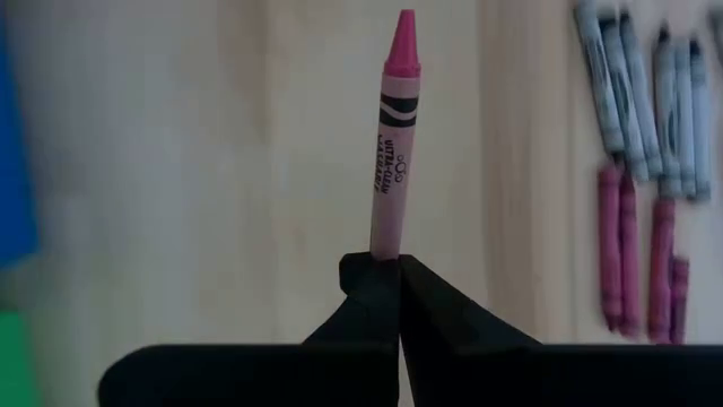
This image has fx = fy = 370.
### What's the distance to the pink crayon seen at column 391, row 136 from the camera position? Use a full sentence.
From where the picture was taken, the pink crayon seen at column 391, row 136 is about 3.3 in away.

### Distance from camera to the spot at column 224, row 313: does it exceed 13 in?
No

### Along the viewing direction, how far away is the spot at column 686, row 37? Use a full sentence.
The spot at column 686, row 37 appears at a camera distance of 7.9 in.

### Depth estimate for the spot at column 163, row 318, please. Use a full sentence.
Seen from the camera, the spot at column 163, row 318 lies at a depth of 7.4 in.

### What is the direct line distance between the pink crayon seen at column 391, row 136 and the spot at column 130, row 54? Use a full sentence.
Taking depth into account, the pink crayon seen at column 391, row 136 and the spot at column 130, row 54 are 6.6 in apart.

